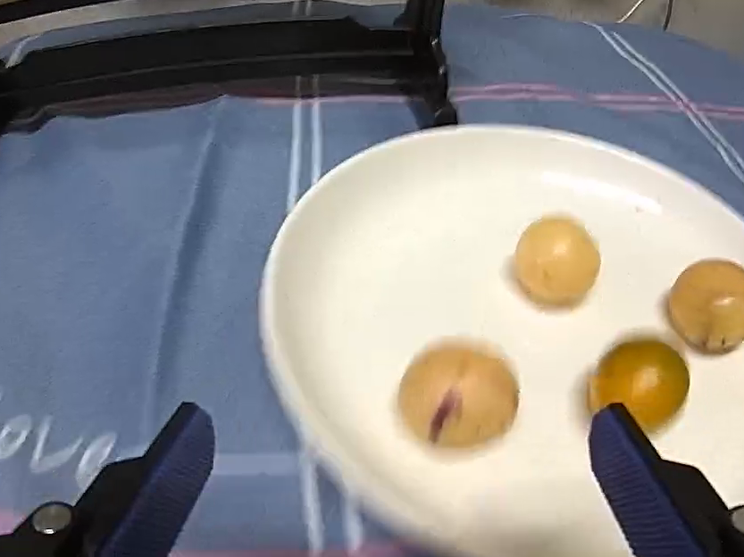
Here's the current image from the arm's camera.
- Across the image, toward the pale fruit near [555, 259], which way does the white plate near [391, 259] need to go? Left or right?
- right
- To be placed on the white plate near [391, 259], does the tan round fruit near [455, 392] have to go down or up in the frame?
- up
- Quick one: the tan round fruit near [455, 392] wider than 0.02 metres?
- yes
